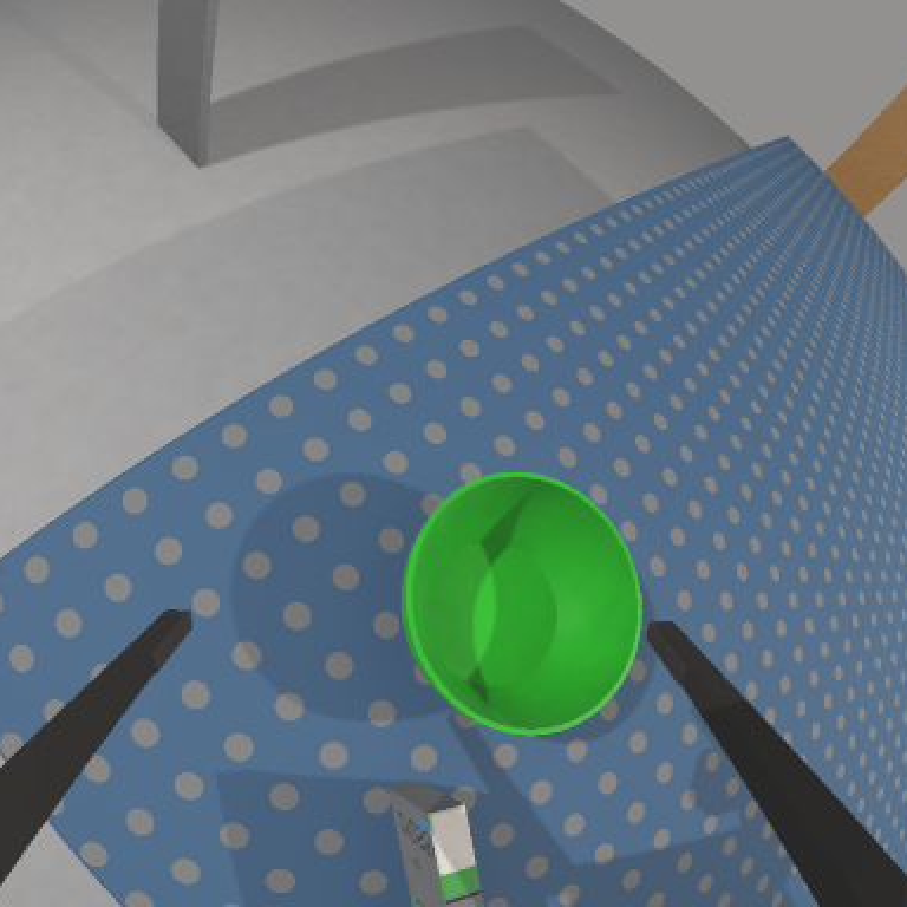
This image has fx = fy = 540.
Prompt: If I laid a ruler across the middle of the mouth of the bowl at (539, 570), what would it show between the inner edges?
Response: 10.7 cm

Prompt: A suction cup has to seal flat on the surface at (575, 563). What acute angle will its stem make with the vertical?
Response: 61°

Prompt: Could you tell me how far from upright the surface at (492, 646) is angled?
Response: 90°

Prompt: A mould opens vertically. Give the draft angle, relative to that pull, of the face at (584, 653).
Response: 28°

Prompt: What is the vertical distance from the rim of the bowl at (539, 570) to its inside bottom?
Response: 4.2 cm

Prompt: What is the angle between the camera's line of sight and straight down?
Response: 32°

